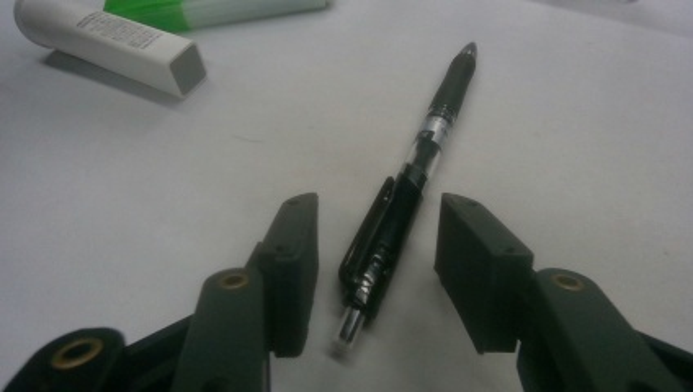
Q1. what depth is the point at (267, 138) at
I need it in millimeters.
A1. Somewhere near 146 mm.

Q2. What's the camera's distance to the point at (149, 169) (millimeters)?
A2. Maybe 138 mm.

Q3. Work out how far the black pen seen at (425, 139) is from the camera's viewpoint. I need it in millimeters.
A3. Roughly 133 mm from the viewpoint.

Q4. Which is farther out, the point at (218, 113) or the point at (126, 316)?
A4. I think the point at (218, 113).

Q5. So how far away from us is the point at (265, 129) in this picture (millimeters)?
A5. Around 149 mm.

